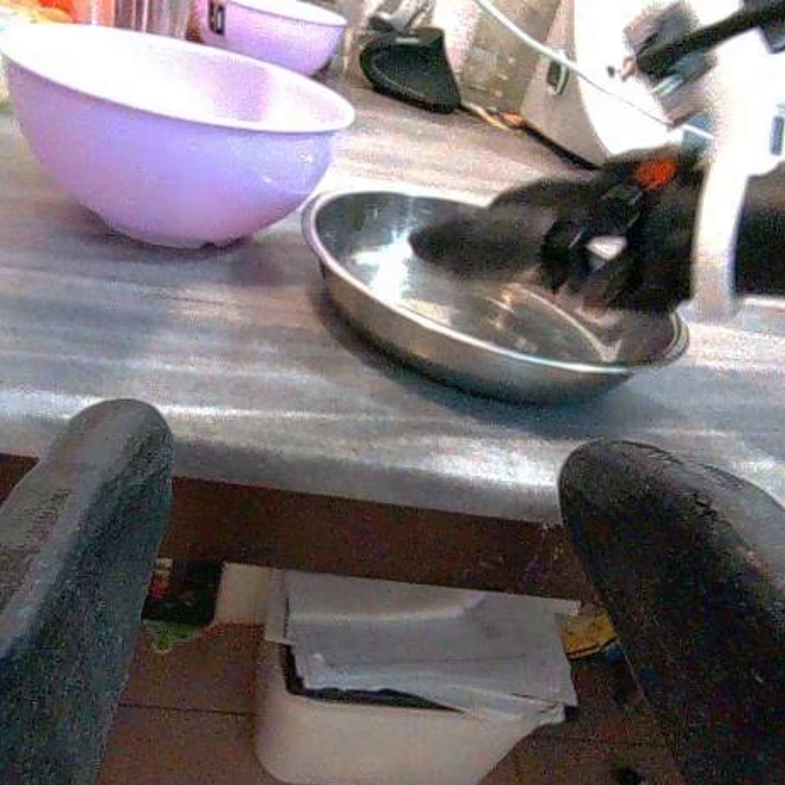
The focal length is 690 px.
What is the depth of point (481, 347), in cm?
23.1
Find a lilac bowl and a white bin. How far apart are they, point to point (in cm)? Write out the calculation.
Lilac bowl: at (189, 143), depth ~ 24.3 cm
White bin: at (403, 748), depth ~ 79.0 cm
Offset in the image plane ~ 50.4 cm
Depth offset = 79.0 - 24.3 = 54.7 cm
Distance = sqrt(offset in the image plane**2 + depth offset**2) = sqrt(50.4**2 + 54.7**2) = 74.4 cm
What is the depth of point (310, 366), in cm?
24.4
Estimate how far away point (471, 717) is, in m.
0.742
